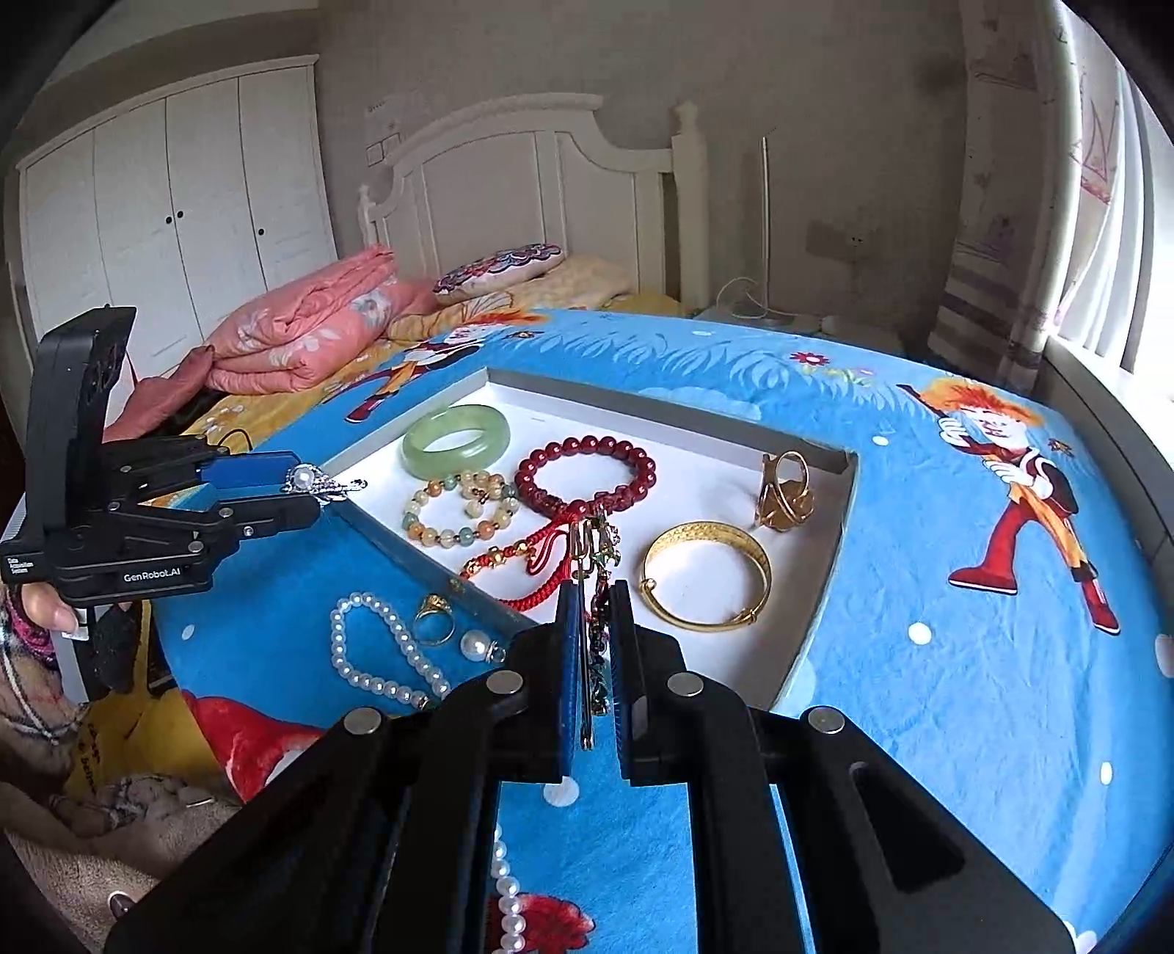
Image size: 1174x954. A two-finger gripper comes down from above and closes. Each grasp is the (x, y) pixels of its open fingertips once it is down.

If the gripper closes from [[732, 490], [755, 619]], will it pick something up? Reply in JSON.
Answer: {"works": false, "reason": "slips"}

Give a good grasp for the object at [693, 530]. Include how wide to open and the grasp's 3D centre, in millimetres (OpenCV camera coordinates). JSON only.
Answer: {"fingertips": [[631, 561], [784, 589]], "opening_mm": 73, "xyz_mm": [53, 42, 201]}

